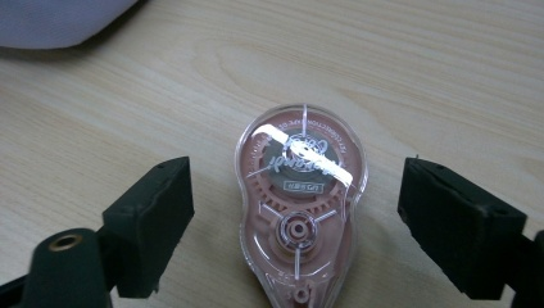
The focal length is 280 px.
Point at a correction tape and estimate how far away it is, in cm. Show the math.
Pixel: (300, 162)
Edges: (243, 205), (354, 205)
Size in the image = 354 − 243 = 111 px
Physical size ≈ 4.1 cm
Distance = focal length × physical size ÷ size in the image = 280 × 4.1 ÷ 111 = 10.3 cm
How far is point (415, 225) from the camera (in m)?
0.085
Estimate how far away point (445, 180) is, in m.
0.073
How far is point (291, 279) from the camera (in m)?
0.093
